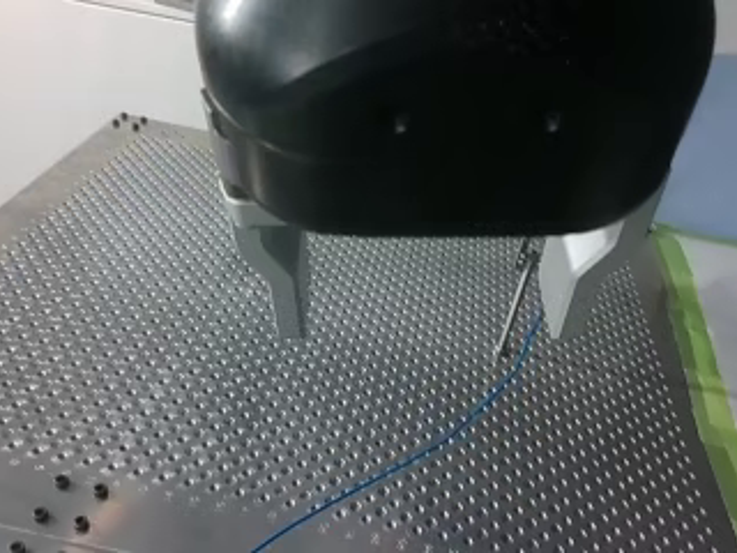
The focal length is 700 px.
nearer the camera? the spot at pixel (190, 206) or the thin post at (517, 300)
That would be the thin post at (517, 300).
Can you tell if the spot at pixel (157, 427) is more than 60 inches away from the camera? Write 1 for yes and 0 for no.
0
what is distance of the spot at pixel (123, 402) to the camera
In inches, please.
Close to 23.5 inches.
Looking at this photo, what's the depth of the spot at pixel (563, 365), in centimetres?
It's roughly 73.1 centimetres from the lens.
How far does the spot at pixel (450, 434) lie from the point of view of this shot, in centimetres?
About 60.5 centimetres.
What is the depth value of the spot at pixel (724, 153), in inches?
It's roughly 49.2 inches from the lens.
